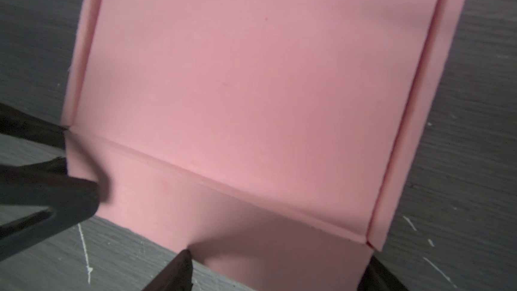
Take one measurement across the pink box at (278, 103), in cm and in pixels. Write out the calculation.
Physical size ~ 15.5 cm
Edge pixels: (76, 40), (416, 146)
Size in pixels = sqrt((416 - 76)**2 + (146 - 40)**2) = 356 px
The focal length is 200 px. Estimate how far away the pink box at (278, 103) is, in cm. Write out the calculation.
Depth = focal length * physical size / size in pixels = 200 * 15.5 / 356 = 8.7 cm
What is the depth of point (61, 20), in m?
0.153
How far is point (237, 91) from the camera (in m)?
0.082
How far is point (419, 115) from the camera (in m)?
0.071
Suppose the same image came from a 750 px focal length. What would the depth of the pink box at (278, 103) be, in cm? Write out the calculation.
Depth = focal length * physical size / size in pixels = 750 * 15.5 / 356 = 32.7 cm
